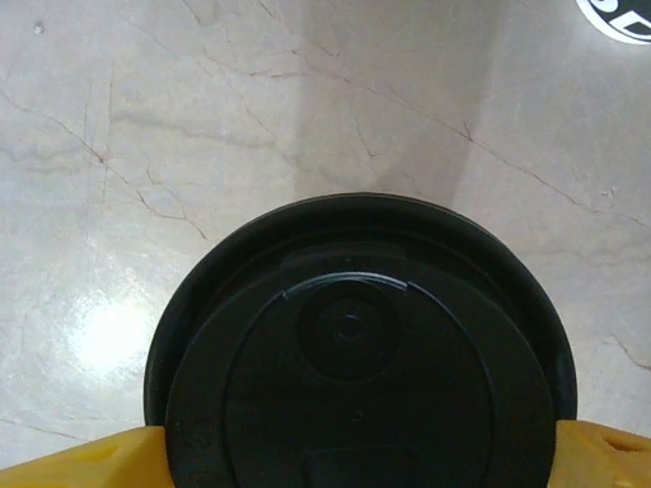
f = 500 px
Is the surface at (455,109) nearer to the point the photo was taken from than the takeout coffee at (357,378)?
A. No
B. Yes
A. No
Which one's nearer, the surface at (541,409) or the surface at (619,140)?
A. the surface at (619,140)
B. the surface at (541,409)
B. the surface at (541,409)
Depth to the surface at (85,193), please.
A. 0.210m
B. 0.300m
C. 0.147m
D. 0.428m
A. 0.210m
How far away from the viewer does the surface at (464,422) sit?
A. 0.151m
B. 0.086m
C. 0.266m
B. 0.086m
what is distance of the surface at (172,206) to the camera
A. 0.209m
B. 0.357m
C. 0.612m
A. 0.209m
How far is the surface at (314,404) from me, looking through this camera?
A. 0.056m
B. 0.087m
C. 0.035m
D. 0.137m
B. 0.087m
